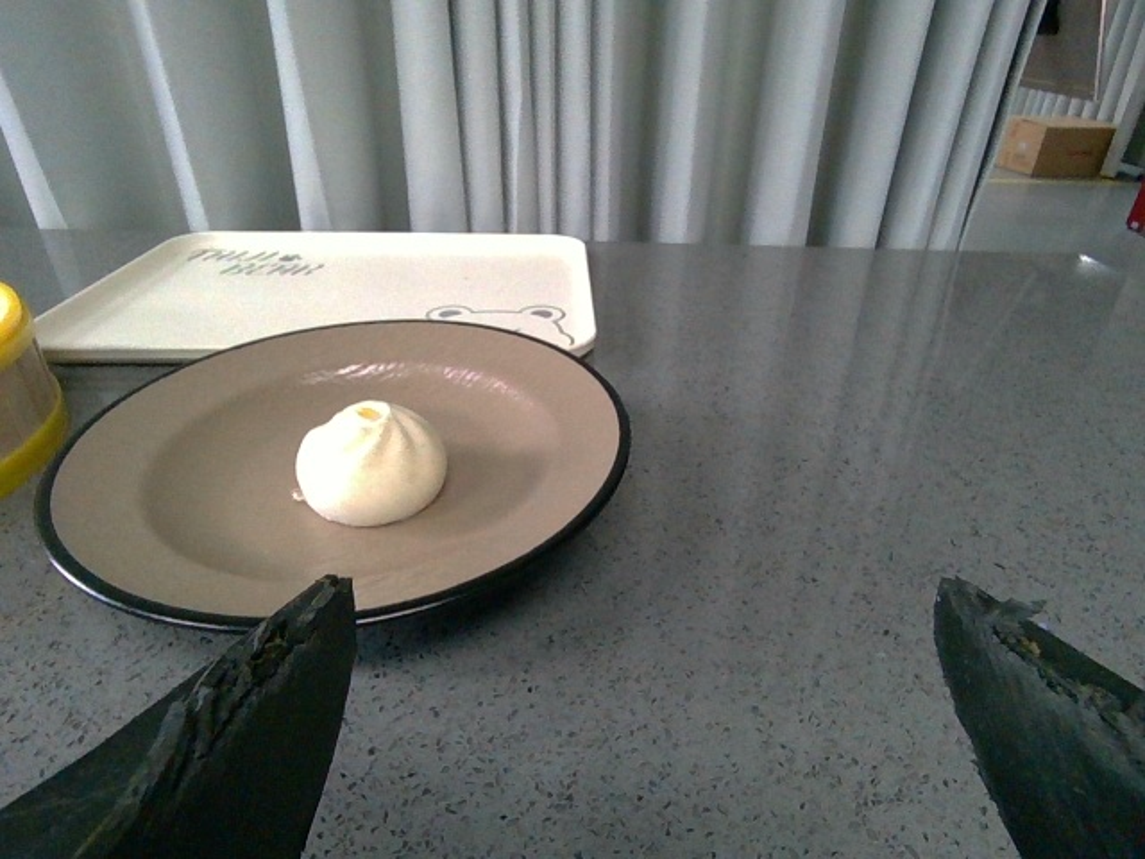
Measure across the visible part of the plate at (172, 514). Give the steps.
True size ≈ 21.2 cm
Edge pixels: (38, 490), (626, 458)
Apparent size = √((626 − 38)² + (490 − 458)²) = 589 px
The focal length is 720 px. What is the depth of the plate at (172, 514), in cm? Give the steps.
Distance = focal length × true size ÷ apparent size = 720 × 21.2 ÷ 589 = 25.9 cm
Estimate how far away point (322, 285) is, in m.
0.594
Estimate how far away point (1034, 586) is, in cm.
28.5
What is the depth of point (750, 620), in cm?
26.7
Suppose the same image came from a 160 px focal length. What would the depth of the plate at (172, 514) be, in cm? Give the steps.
Distance = focal length × true size ÷ apparent size = 160 × 21.2 ÷ 589 = 5.8 cm
